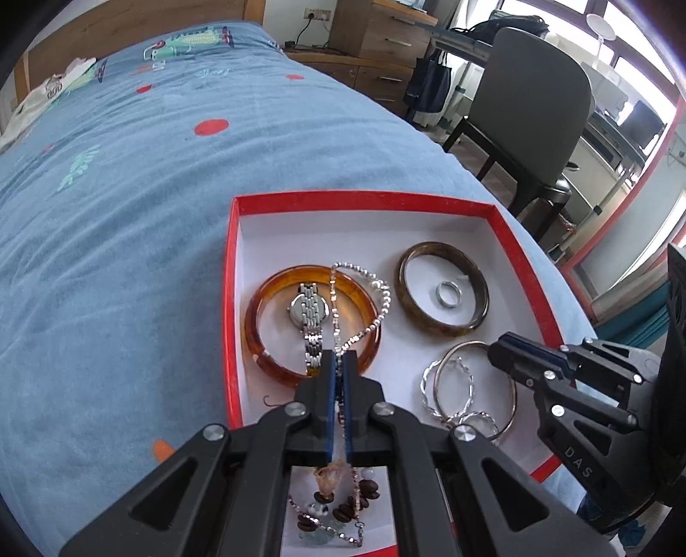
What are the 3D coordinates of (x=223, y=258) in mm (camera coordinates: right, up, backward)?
(-76, 20, -161)

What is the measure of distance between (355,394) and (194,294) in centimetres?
11.5

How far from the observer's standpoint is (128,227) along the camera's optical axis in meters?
0.156

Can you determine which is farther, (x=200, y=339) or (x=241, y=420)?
(x=200, y=339)

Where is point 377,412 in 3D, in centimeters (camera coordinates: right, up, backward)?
(1.2, -3.9, -7.6)

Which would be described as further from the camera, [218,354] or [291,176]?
[291,176]

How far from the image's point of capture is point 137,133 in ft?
0.756

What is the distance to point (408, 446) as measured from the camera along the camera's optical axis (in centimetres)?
6.0

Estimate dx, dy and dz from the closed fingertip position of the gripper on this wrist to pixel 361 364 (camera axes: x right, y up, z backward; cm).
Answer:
(1.2, -0.6, -0.6)

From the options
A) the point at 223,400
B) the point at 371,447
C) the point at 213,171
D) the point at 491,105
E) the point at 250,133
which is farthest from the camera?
the point at 491,105

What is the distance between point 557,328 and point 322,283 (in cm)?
16.8

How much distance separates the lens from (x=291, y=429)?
0.070m

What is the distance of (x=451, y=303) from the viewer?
17.5 centimetres

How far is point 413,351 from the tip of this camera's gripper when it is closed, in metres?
0.051

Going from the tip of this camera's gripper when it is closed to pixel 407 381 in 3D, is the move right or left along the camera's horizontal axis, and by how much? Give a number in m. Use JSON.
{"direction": "right", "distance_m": 0.040}

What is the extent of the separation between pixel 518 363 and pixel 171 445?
199 millimetres

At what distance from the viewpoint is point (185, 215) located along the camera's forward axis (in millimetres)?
172

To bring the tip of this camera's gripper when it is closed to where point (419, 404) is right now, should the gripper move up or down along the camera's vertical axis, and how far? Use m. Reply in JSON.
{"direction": "down", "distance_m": 0.032}

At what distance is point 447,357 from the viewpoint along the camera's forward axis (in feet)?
0.495

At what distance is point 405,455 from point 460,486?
0.74 inches

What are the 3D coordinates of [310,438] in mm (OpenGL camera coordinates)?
(-9, -45, -69)

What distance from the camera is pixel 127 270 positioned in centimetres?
13.9

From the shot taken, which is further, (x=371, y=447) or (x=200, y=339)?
(x=200, y=339)

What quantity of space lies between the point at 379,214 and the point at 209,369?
0.485 feet

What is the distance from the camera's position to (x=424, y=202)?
0.178m

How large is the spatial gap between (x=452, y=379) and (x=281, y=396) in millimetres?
103

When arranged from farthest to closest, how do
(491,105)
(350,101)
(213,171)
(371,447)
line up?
1. (491,105)
2. (350,101)
3. (213,171)
4. (371,447)
